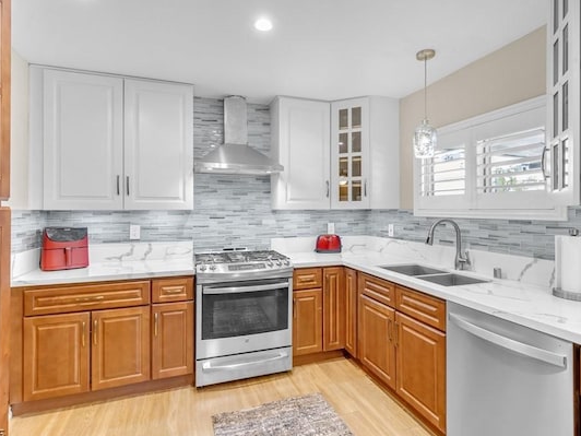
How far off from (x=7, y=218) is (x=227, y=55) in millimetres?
1870

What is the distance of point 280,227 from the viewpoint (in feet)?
11.3

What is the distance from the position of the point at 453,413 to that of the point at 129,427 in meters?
1.91

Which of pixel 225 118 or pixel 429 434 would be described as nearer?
pixel 429 434

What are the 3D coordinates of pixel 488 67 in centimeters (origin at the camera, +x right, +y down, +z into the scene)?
(136, -103, 225)

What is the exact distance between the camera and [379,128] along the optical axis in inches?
124

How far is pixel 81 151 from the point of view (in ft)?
8.30

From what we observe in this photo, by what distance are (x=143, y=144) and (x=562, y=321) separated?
9.38 ft

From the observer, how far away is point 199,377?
2466mm

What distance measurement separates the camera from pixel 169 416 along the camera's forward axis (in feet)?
7.14

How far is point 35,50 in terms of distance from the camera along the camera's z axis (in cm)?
221

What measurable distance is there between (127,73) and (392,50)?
2011 mm

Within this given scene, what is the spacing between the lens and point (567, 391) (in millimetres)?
1251

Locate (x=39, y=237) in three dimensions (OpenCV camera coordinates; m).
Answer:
(-1.94, 0.15, 2.57)

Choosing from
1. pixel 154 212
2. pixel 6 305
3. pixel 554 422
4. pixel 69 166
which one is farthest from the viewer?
pixel 154 212

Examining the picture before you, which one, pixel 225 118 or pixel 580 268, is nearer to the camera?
pixel 580 268

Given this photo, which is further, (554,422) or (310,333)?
(310,333)

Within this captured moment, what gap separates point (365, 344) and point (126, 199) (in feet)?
7.36

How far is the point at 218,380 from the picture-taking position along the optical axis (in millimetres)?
2503

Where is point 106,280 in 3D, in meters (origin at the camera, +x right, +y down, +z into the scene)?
(-1.26, 0.42, 2.27)

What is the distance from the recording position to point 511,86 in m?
2.10

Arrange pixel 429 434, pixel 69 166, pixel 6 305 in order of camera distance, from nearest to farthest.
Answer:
pixel 6 305, pixel 429 434, pixel 69 166

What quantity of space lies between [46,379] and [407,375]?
234cm
